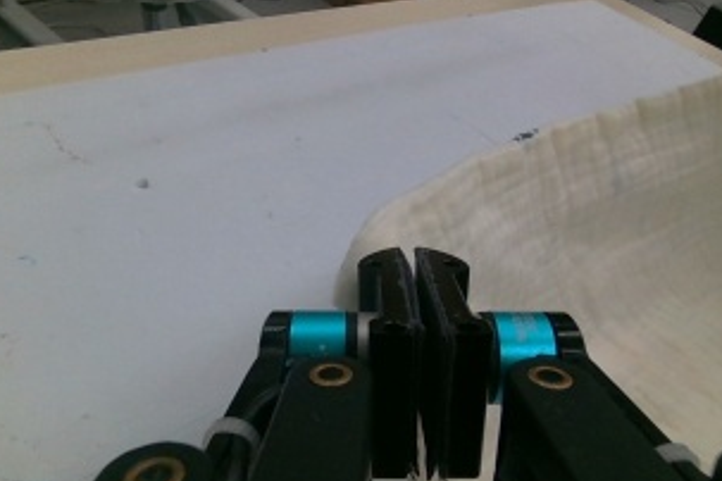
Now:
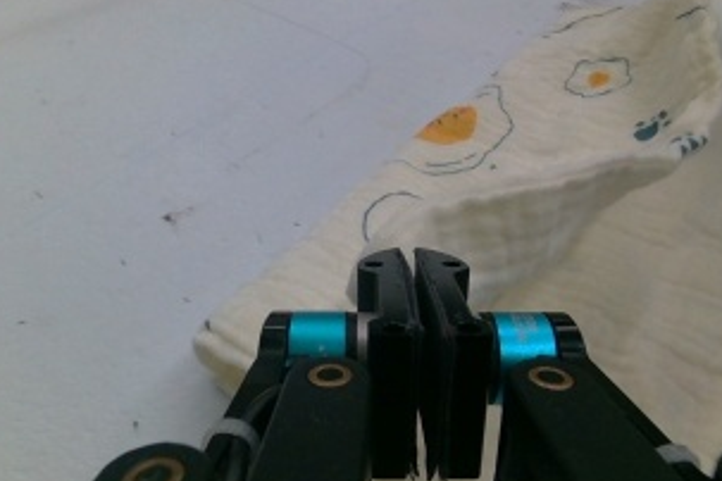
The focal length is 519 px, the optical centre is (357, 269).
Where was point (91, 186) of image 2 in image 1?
hidden
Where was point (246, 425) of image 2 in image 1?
on the gripper
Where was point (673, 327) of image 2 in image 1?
out of view
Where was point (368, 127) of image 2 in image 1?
[616, 335]
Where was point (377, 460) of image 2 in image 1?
on the gripper
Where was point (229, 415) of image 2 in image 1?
on the gripper
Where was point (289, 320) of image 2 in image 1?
on the gripper
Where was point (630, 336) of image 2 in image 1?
out of view
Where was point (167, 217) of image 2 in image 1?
hidden
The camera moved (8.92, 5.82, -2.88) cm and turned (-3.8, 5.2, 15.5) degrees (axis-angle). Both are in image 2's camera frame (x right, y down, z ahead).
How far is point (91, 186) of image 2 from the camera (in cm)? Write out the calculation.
Match in image 1: hidden, so can't triangulate
Depth: about 22.1 cm
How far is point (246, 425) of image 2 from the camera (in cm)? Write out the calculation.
Match in image 1: it moves with the camera, so can't triangulate
Depth: about 7.0 cm
